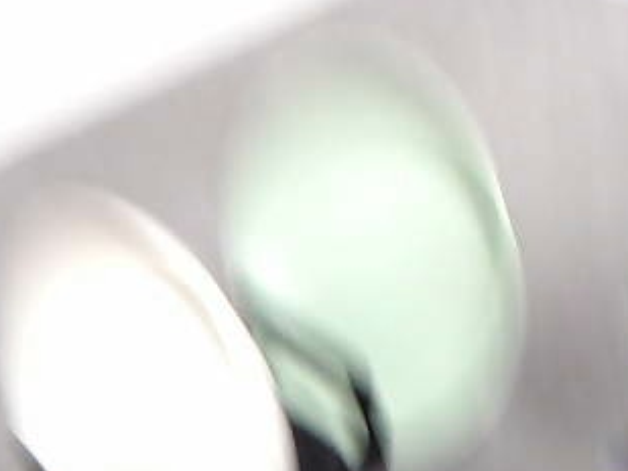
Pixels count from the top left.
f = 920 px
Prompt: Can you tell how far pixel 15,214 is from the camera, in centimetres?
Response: 75.8

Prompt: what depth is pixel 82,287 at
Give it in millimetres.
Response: 475

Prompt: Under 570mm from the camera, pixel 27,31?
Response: no

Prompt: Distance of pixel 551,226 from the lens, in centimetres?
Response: 68.4

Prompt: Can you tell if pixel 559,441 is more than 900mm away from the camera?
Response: no

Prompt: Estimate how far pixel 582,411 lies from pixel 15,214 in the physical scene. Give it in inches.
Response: 18.6

